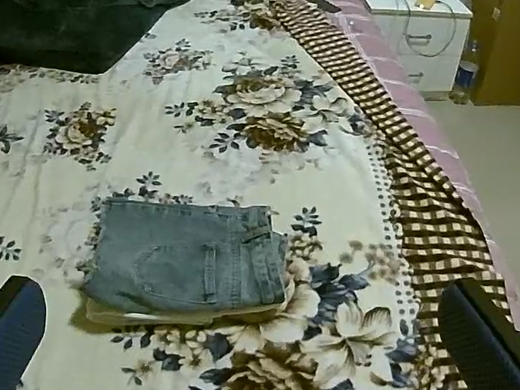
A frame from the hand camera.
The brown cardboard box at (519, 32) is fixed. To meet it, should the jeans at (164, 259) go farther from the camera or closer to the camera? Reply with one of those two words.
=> Farther
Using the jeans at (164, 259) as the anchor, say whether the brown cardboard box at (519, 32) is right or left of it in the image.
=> Right
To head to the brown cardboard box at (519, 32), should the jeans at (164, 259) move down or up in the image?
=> Up
